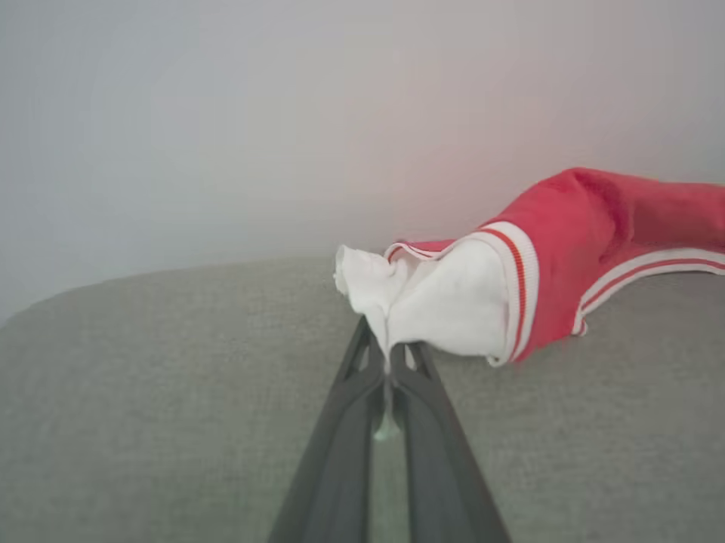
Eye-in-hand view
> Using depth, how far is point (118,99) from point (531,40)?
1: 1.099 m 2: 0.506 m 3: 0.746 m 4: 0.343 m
4
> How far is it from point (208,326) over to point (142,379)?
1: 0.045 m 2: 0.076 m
1
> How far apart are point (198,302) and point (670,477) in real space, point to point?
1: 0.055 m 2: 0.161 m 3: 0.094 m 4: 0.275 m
4
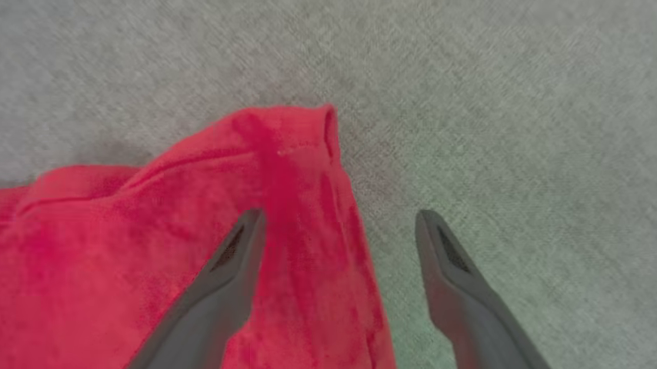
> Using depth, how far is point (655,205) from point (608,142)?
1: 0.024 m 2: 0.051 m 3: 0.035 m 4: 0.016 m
3
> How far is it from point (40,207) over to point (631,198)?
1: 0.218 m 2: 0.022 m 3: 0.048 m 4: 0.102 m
1
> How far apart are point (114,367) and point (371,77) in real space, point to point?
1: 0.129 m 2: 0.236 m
1
